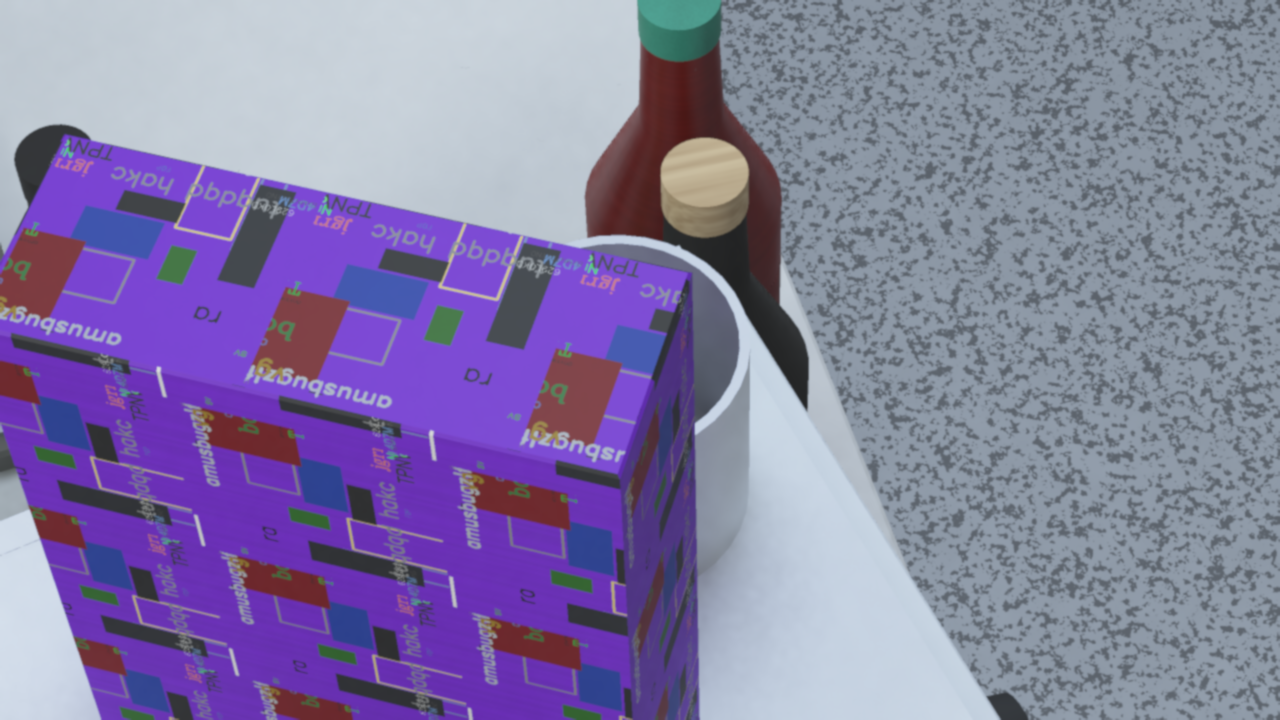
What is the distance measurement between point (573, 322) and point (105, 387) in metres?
0.111

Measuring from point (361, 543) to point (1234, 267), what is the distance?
157.6 cm

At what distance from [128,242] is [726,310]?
0.738ft

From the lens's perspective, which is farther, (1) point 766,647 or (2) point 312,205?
(1) point 766,647

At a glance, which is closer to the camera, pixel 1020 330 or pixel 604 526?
pixel 604 526

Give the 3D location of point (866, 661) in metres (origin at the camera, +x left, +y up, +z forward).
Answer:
(-0.067, -0.089, 0.936)

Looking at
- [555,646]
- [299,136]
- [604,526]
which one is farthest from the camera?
[299,136]

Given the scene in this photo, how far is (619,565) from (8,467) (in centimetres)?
68.8

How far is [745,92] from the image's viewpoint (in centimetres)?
236.6

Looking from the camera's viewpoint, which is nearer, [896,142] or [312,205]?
[312,205]

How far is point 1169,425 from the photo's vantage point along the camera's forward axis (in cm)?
218.7

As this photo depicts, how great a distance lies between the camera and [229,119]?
1.489 metres

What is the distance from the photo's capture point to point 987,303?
2250 mm

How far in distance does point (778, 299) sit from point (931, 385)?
0.961 meters

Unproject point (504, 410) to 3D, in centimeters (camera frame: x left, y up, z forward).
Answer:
(3.1, -1.1, 72.1)

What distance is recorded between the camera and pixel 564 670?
79.2cm

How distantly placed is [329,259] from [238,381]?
0.129ft

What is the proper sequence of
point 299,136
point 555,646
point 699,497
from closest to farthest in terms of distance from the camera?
point 555,646
point 699,497
point 299,136

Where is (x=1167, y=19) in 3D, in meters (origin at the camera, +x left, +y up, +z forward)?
(-0.399, 0.257, 2.397)

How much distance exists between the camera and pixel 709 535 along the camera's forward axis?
940 millimetres

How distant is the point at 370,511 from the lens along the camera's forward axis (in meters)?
0.755

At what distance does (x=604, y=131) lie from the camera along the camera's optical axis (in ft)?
4.853

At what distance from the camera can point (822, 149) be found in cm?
233.3
